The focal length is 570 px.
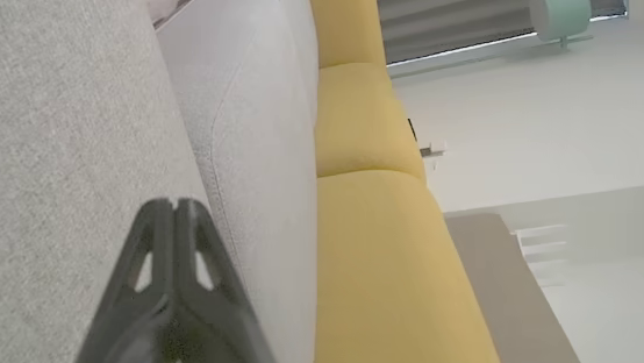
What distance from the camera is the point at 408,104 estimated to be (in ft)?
10.302

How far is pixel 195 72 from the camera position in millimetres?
770

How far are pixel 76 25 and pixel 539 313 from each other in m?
1.585

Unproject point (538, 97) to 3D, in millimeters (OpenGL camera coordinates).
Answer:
(954, 388, -2897)

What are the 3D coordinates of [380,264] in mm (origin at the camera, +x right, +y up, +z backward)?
(123, -184, -1346)

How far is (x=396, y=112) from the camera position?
2.238m

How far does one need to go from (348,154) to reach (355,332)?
81.9 centimetres

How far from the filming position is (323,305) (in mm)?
1235

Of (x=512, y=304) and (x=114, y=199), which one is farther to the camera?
(x=512, y=304)

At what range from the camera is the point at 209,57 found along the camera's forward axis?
844 mm

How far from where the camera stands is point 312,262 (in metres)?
1.155

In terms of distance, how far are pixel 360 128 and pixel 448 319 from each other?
98.0 centimetres

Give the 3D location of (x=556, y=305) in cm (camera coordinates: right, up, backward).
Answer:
(72.2, -39.3, -204.8)

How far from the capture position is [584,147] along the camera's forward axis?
2376 millimetres

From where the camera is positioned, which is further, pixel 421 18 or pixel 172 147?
pixel 421 18

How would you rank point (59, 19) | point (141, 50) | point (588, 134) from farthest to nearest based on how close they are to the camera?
1. point (588, 134)
2. point (141, 50)
3. point (59, 19)

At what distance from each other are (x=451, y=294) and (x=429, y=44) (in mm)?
2771

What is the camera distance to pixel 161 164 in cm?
31.6

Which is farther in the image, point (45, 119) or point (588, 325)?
point (588, 325)

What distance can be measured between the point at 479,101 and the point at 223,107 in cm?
244.8

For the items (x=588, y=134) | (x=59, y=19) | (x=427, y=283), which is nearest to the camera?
(x=59, y=19)

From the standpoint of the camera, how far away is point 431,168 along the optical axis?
2.446 m

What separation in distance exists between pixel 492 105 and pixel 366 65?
0.612 meters
